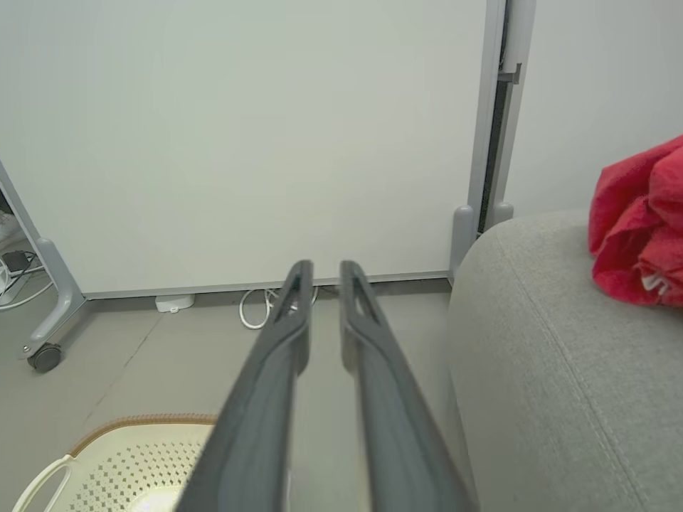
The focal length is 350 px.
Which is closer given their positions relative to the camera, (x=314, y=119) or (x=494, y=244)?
(x=494, y=244)

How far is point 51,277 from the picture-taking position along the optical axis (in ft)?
2.652

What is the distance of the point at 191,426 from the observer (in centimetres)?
45.0

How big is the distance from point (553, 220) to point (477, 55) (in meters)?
0.332

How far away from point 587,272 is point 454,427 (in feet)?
1.203

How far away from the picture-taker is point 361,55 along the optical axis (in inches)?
22.92

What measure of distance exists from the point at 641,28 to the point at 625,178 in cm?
47.6

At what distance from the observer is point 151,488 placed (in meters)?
0.498

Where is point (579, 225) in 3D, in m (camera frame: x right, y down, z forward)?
(0.273, -0.036, 0.404)

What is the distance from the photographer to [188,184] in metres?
0.703

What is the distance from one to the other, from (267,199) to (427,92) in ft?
1.198

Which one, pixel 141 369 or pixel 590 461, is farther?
pixel 141 369

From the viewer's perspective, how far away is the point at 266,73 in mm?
596

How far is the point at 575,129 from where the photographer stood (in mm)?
642

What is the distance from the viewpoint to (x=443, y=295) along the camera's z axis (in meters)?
0.863

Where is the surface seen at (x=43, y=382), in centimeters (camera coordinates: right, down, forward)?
(-65.4, 27.7, 71.8)

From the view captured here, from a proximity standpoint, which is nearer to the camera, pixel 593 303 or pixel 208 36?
pixel 593 303

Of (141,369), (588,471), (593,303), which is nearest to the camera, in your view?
(588,471)

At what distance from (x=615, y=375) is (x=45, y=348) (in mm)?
990

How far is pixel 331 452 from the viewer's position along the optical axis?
558mm

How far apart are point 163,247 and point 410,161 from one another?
1.886ft

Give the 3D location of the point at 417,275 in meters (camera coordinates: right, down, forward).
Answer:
(0.176, 0.046, 0.825)

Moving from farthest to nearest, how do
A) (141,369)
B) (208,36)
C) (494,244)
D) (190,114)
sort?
(141,369)
(190,114)
(208,36)
(494,244)
